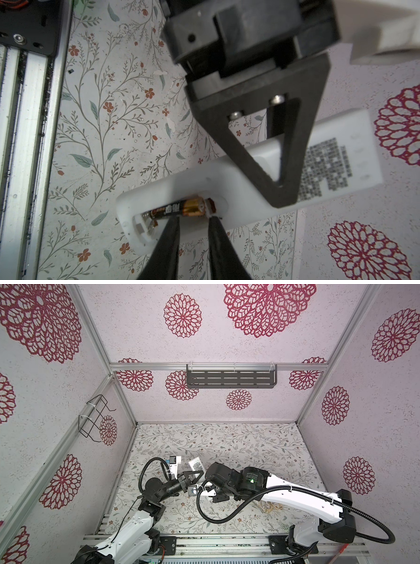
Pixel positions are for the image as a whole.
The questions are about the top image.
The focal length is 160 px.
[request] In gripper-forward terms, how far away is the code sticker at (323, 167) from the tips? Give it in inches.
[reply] 0.6in
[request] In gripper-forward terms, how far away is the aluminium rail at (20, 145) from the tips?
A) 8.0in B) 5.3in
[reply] B
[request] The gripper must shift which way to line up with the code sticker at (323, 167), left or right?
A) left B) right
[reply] B
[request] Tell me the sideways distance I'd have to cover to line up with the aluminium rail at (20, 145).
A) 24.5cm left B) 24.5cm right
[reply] A
